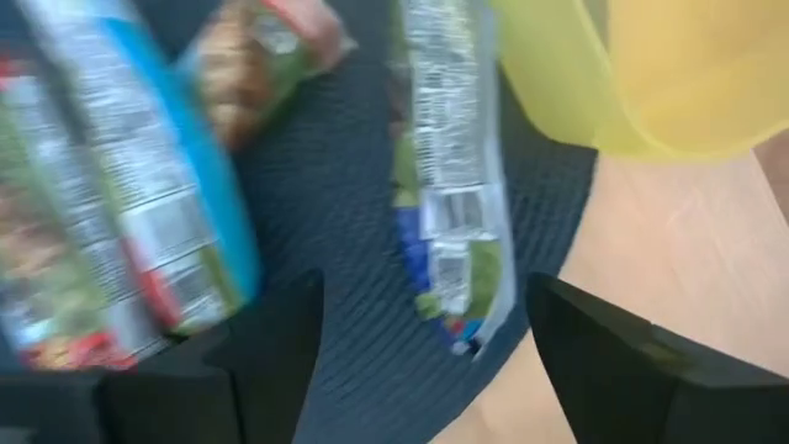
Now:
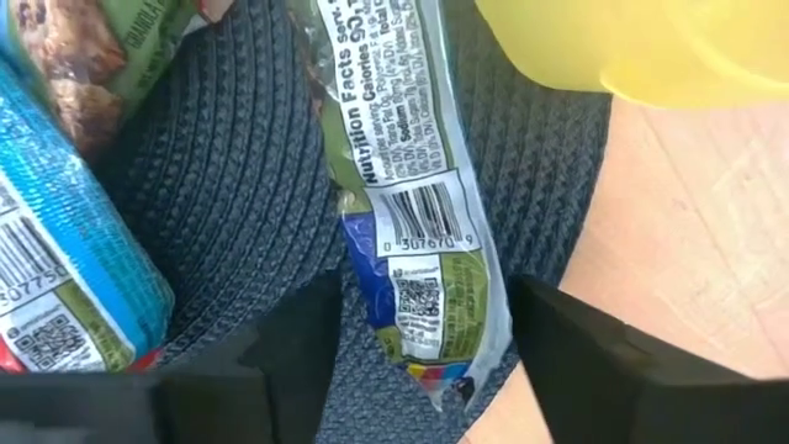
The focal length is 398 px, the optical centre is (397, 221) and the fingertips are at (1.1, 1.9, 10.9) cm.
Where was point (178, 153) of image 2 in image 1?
[287, 163]
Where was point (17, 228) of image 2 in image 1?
[183, 204]
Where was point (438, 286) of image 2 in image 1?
[465, 264]
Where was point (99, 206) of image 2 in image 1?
[233, 195]
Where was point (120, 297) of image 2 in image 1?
[237, 263]
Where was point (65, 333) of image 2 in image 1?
[200, 284]
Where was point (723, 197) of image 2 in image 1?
[674, 229]
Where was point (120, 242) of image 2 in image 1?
[242, 223]
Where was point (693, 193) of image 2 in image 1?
[653, 223]
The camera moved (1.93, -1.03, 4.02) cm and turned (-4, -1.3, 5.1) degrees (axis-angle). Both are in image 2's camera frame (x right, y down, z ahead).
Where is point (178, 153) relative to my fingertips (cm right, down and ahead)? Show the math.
Same point in image 1: (287, 163)
Lens distortion: small
With the camera's turn undone = (287, 163) rotated by (4, 1.3, -5.1) degrees = (289, 145)
Disparity in x = 289 - 178 = 111 px
Pixels from centre = 289 - 397 = -108 px
Depth = (focal length * move right - pixels from centre * move ahead) / disparity = (398 * 1.93 - (-108) * 4.02) / 111 = (768.14 - (-434.16)) / 111 = 1202.3 / 111 = 10.8 cm
Right of the camera = (x - centre x) * depth / focal length = (178 - 397) * 10.8 / 398 = -5.9 cm
Down from the camera = (y - centre y) * depth / focal length = (153 - 221) * 10.8 / 398 = -1.8 cm
Offset = (right, down, depth) - fingertips = (-5.9, -1.8, 10.8) - (1.1, 1.9, 10.9) = (-7.0, -3.7, -0.1) cm
If I closed now, would that point be between the fingertips? no
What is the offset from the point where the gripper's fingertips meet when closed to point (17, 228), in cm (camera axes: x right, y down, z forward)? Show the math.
Same point in image 1: (183, 204)
Lens distortion: small
With the camera's turn undone = (183, 204) rotated by (4, 1.3, -5.1) degrees = (192, 195)
Disparity in x = 192 - 17 = 175 px
Pixels from centre = 192 - 397 = -205 px
Depth = (focal length * move right - pixels from centre * move ahead) / disparity = (398 * 1.93 - (-205) * 4.02) / 175 = (768.14 - (-824.1)) / 175 = 1592.24 / 175 = 9.1 cm
Right of the camera = (x - centre x) * depth / focal length = (17 - 397) * 9.1 / 398 = -8.7 cm
Down from the camera = (y - centre y) * depth / focal length = (228 - 221) * 9.1 / 398 = 0.2 cm
Offset = (right, down, depth) - fingertips = (-8.7, 0.2, 9.1) - (1.1, 1.9, 10.9) = (-9.8, -1.7, -1.8) cm
If I closed now, would that point be between the fingertips? no
